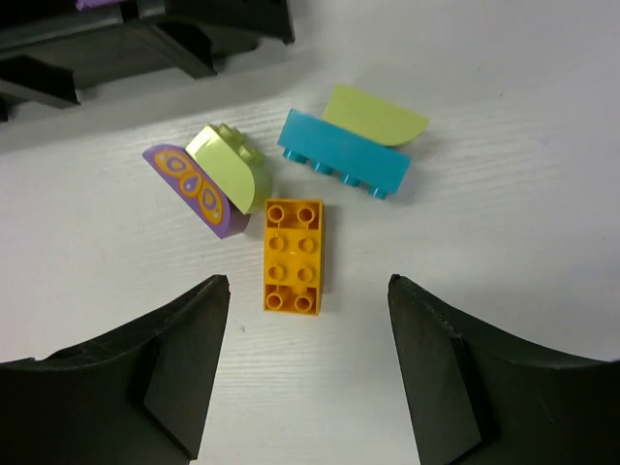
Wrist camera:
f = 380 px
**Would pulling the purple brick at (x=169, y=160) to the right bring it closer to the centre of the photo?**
Yes.

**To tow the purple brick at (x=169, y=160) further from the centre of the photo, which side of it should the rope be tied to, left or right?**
Left.

